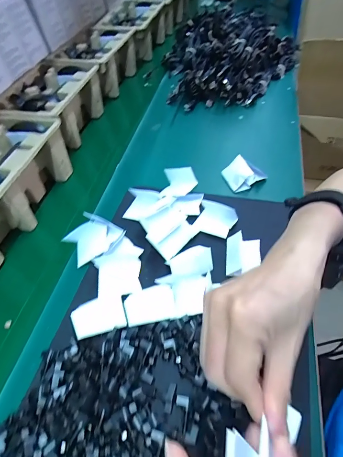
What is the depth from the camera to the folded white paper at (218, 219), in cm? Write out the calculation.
Edge pixels: (201, 204), (238, 219)
Real size parallel to the image plane ~ 6.2 cm
Size in pixels = sqrt((238 - 201)**2 + (219 - 204)**2) = 40 px
Focal length ~ 300 px
Distance from the camera = focal length * real size / size in pixels = 300 * 6.2 / 40 = 46.5 cm
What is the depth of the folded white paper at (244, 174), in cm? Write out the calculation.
Edge pixels: (237, 155), (263, 180)
Real size parallel to the image plane ~ 6.5 cm
Size in pixels = sqrt((263 - 237)**2 + (180 - 155)**2) = 36 px
Distance from the camera = focal length * real size / size in pixels = 300 * 6.5 / 36 = 54.2 cm
